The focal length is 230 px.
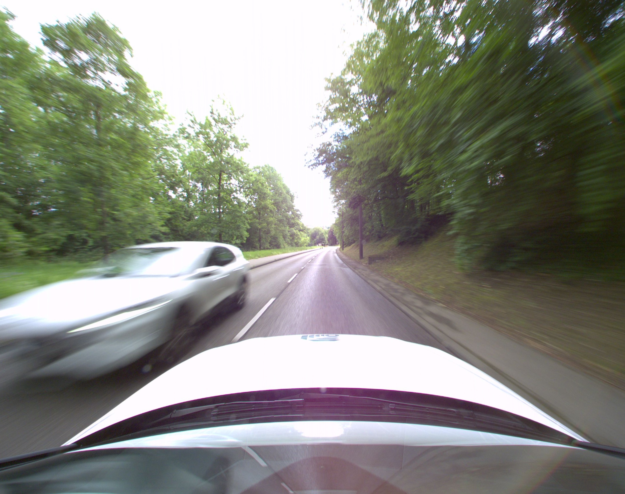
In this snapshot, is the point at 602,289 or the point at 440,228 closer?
the point at 602,289

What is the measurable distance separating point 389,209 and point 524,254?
12496 millimetres

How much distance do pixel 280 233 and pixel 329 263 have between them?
171ft

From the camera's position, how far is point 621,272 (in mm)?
3802

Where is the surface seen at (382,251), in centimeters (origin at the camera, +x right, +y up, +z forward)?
(482, -45, 1717)

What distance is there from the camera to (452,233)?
6.08 metres

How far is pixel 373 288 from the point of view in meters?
8.30

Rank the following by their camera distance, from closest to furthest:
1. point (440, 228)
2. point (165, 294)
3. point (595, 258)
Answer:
1. point (165, 294)
2. point (595, 258)
3. point (440, 228)

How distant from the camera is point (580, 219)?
556 cm

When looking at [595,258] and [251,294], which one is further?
[251,294]

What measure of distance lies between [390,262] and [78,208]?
1652cm

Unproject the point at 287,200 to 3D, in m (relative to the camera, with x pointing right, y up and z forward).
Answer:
(-7.45, 11.23, 58.89)

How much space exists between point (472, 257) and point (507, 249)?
0.89 meters

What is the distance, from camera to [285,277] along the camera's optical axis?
460 inches

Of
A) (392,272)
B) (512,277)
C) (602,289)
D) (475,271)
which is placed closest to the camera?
(602,289)

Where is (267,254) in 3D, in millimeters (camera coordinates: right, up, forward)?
(-6896, -1200, 32869)

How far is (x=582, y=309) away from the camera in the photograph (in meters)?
3.61

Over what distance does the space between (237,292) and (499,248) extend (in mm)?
6998

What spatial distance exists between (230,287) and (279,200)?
53722 mm

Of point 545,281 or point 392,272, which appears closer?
point 545,281

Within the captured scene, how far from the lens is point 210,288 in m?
4.15

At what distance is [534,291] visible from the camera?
4.59 metres

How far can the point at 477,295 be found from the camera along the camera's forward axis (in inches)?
210
